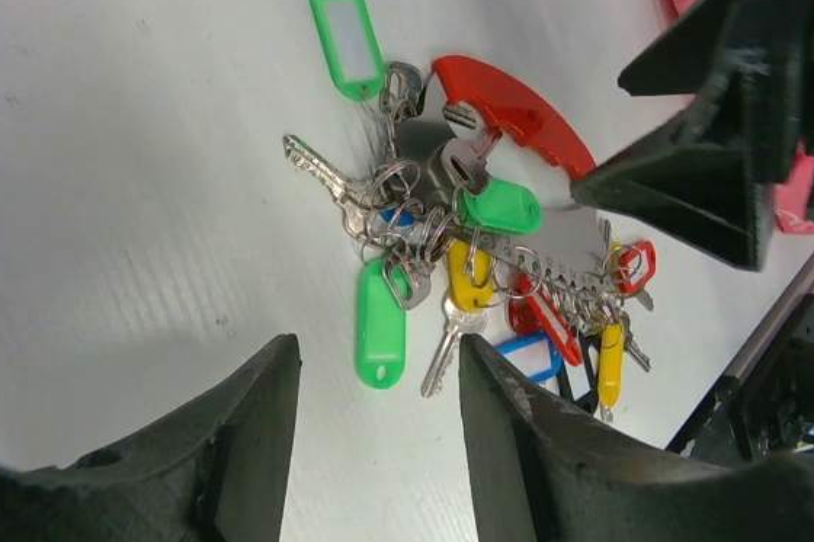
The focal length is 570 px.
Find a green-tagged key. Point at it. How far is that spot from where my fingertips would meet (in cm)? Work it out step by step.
Where the fingertips would meet: pixel (376, 345), depth ≈ 14.9 cm
Green-tagged key: pixel (381, 317), depth ≈ 21.0 cm
Forward = object depth - fingertip depth = 21.0 - 14.9 = 6.1 cm
Right of the fingertips ≈ 0.1 cm
Down from the fingertips ≈ -0.2 cm
Straight-line distance = √(forward² + right² + down²) = √(6.1² + 0.1² + (-0.2)²) = 6.1 cm
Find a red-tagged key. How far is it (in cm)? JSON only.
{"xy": [640, 257], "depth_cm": 32.2}
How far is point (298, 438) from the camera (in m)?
0.189
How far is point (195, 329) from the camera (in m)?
0.170
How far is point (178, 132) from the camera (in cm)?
17.0
